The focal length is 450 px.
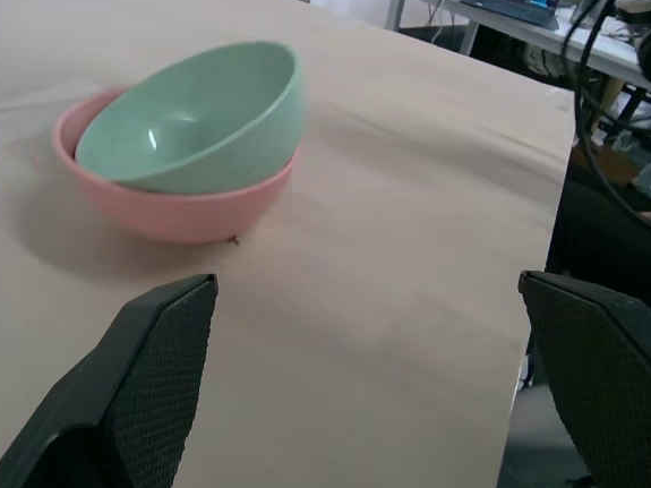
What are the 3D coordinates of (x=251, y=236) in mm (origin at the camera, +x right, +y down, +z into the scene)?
(-46, -5, 280)

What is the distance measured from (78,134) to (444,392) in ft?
0.820

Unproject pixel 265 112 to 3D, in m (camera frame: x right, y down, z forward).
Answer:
(-0.029, -0.063, 0.216)

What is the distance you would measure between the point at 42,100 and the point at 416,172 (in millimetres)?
312

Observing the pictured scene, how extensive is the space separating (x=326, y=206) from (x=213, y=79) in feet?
0.373

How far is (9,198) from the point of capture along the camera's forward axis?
0.874ft

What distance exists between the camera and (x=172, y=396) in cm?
7.4

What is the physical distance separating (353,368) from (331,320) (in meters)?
0.031

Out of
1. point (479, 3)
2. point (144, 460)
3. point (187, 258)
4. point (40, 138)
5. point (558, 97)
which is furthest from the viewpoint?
point (479, 3)

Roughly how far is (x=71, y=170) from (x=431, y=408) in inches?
8.25

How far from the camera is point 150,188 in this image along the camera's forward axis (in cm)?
21.1

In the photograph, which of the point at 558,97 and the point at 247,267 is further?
the point at 558,97

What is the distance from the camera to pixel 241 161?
0.218 metres

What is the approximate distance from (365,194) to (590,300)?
0.269 metres

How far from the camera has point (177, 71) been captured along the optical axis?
0.292 meters

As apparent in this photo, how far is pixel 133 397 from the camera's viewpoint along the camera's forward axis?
2.45 inches

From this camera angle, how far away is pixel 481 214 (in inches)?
13.90

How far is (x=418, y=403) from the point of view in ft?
0.698

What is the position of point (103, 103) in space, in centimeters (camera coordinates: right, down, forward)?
(-13.9, -8.8, 27.9)

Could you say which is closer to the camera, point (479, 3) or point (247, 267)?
point (247, 267)

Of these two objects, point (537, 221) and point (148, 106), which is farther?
point (537, 221)

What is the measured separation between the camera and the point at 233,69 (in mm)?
290

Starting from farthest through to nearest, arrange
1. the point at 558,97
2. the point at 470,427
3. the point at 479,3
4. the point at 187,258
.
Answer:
1. the point at 479,3
2. the point at 558,97
3. the point at 187,258
4. the point at 470,427
